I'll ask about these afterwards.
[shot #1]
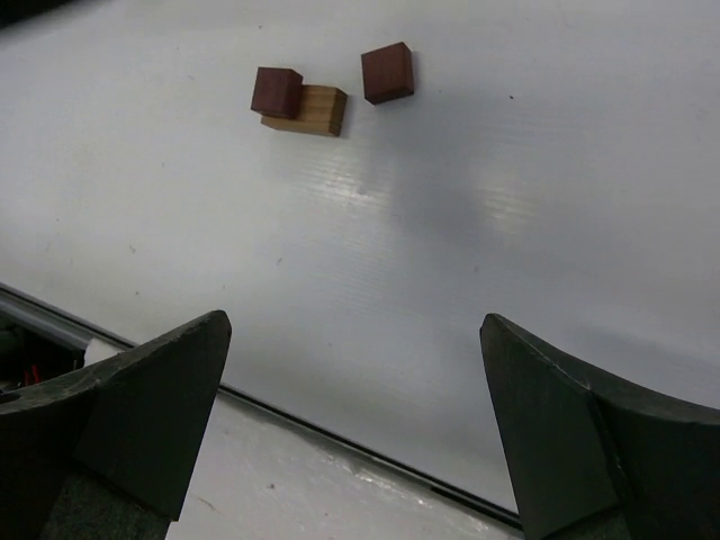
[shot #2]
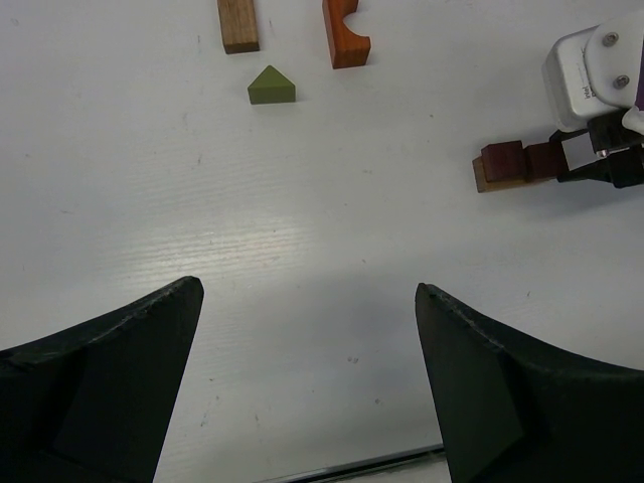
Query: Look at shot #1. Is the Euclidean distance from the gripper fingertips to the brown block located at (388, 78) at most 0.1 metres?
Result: No
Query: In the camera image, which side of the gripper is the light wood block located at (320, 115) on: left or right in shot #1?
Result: Left
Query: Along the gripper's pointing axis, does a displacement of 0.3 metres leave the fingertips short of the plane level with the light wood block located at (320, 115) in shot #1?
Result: No
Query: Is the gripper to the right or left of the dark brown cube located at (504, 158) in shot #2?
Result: Left
